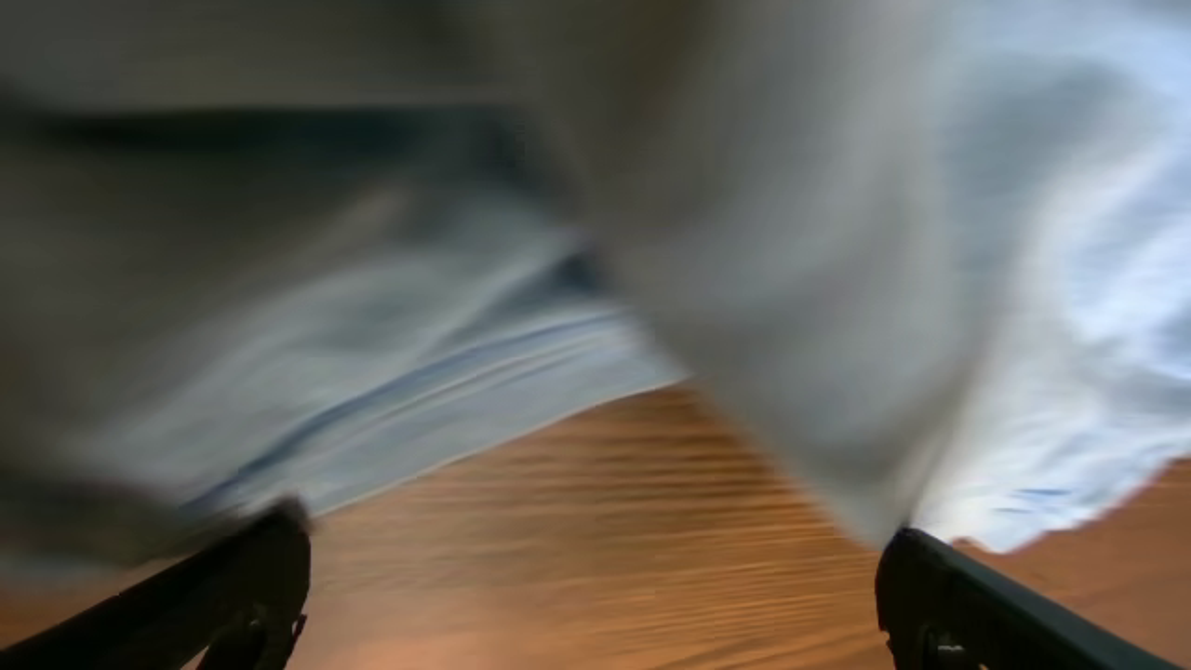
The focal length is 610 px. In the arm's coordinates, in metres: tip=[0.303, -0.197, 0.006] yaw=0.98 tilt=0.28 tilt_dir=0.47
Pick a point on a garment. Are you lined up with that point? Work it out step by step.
Garment: at (354, 198)
Where the gripper would land: (572, 484)
Gap right in the picture ≈ -0.025 m
Gap up in the picture ≈ 0.055 m
Picture right, in the arm's axes = (cos(yaw), sin(yaw)) = (cos(0.98), sin(0.98)) = (0.557, 0.830)
Picture up, in the arm's axes = (-sin(yaw), cos(yaw)) = (-0.830, 0.557)
Move = gap right · picture right + gap up · picture up = -0.025 · (0.557, 0.830) + 0.055 · (-0.830, 0.557) = (-0.060, 0.010) m
Target = tip + move = (0.303, -0.197) + (-0.060, 0.010) = (0.243, -0.187) m
Distance to move = √((-0.060)² + 0.010²) = 0.061 m
Lined up (within 0.02 m)? 0.061 ≥ 0.02, so no
